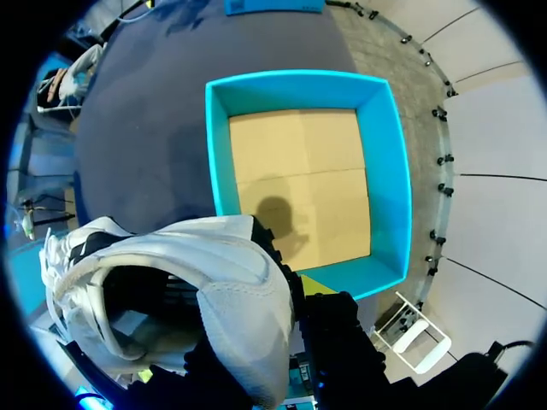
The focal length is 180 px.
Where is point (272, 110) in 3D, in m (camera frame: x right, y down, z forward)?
(-0.028, -0.208, 0.336)

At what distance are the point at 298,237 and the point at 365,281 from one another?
0.546ft

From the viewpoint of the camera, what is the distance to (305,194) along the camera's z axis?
1.214 feet

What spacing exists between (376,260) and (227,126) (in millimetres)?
433

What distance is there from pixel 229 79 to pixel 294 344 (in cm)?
64.9

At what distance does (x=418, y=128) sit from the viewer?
1183mm

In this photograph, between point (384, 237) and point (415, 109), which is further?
point (415, 109)

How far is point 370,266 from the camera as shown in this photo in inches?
13.73

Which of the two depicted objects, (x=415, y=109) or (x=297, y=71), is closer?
(x=297, y=71)

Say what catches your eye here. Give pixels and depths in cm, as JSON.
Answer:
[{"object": "open teal shoebox", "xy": [389, 171], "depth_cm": 29.0}]

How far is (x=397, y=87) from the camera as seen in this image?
3.633 ft

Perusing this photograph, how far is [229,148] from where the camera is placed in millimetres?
316

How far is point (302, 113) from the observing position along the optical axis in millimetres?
343

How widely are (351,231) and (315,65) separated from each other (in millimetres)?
418

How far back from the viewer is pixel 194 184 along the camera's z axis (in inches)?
13.64

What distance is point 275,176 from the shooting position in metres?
0.357

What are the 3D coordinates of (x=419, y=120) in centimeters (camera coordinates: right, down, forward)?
(123.7, -82.8, 117.4)

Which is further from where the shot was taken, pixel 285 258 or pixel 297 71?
pixel 285 258
